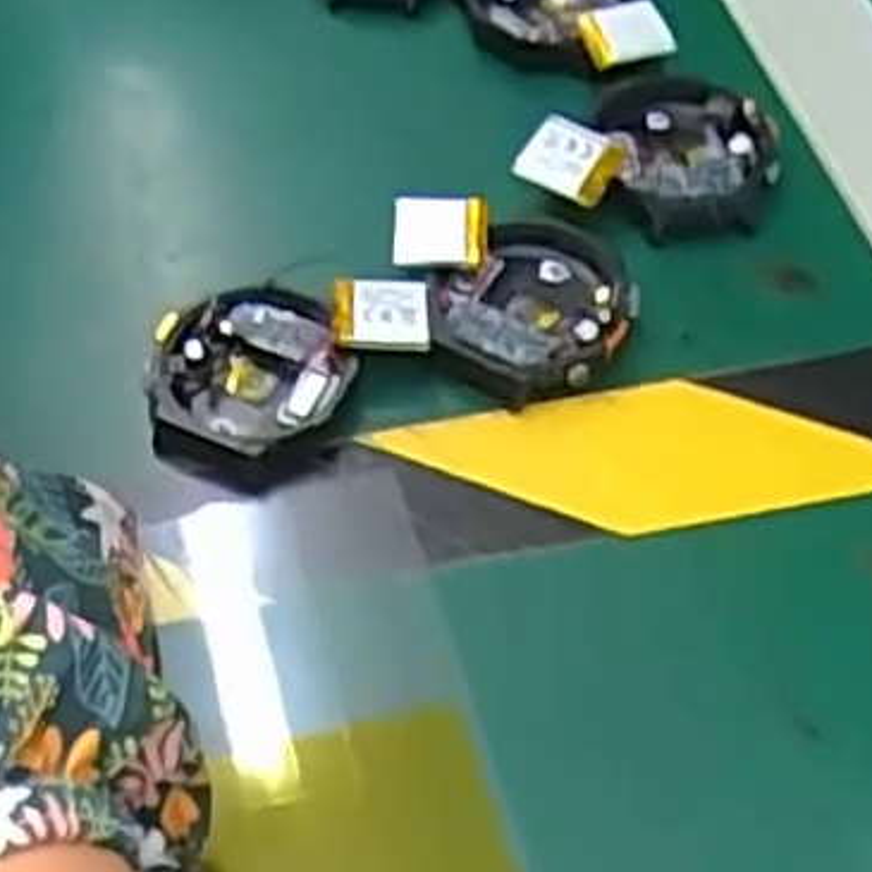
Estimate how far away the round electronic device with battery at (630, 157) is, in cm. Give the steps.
Edge pixels: (513, 163), (780, 163)
Physical size: about 7.1 cm
Size in pixels = 780 - 513 = 267 px
Focal length: about 1440 px
Distance = focal length * physical size / size in pixels = 1440 * 7.1 / 267 = 38.3 cm
